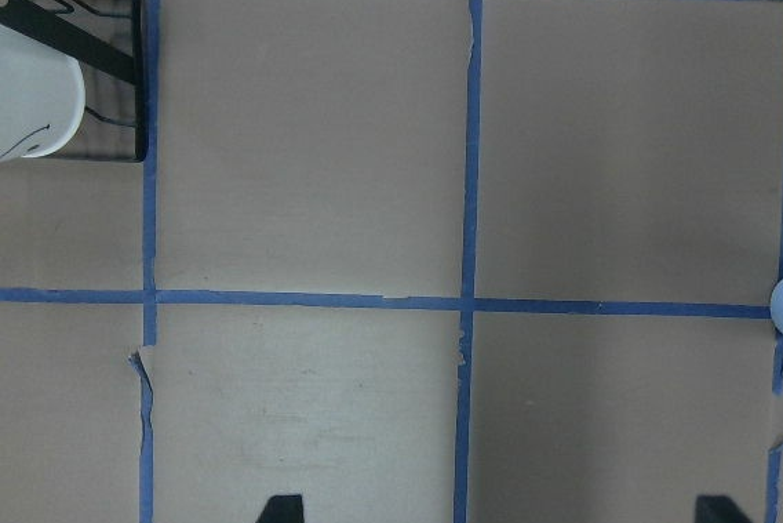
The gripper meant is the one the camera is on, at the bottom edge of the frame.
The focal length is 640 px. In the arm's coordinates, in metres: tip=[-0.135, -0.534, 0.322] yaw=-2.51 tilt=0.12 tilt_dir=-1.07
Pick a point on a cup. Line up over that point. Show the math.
Cup: at (44, 89)
Spot straight below the gripper: (459, 360)
Gap right in the picture: about -0.237 m
Gap up in the picture: about 0.176 m
Picture right, in the arm's axes = (cos(yaw), sin(yaw)) = (cos(-2.51), sin(-2.51)) = (-0.807, -0.590)
Picture up, in the arm's axes = (-sin(yaw), cos(yaw)) = (0.590, -0.807)
Move = gap right * picture right + gap up * picture up = -0.237 * (-0.807, -0.590) + 0.176 * (0.590, -0.807) = (0.295, -0.002) m
New position = tip + move = (-0.135, -0.534) + (0.295, -0.002) = (0.160, -0.536) m
Length of the move = sqrt(0.295^2 + (-0.002)^2) = 0.295 m
Lined up already (within 0.02 m)? 0.295 >= 0.02, so no
